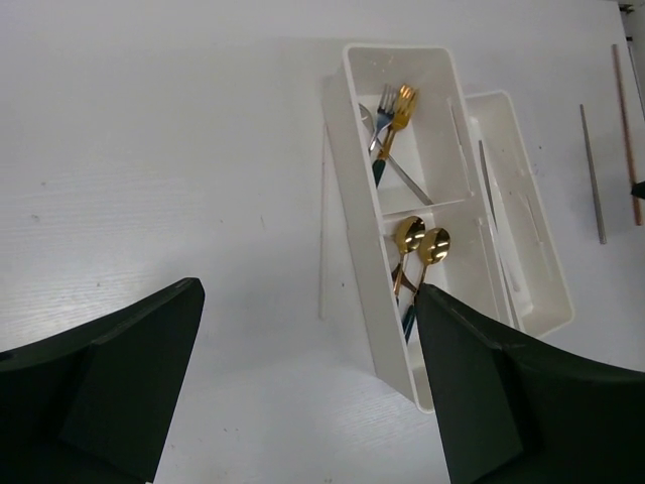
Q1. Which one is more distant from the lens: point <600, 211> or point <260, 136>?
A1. point <600, 211>

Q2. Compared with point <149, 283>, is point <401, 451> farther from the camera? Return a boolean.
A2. True

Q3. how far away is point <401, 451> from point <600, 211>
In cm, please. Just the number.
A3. 49.8

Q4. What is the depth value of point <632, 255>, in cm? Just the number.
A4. 65.9

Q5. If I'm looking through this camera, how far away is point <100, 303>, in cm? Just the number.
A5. 37.5

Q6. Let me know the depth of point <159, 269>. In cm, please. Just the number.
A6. 39.7

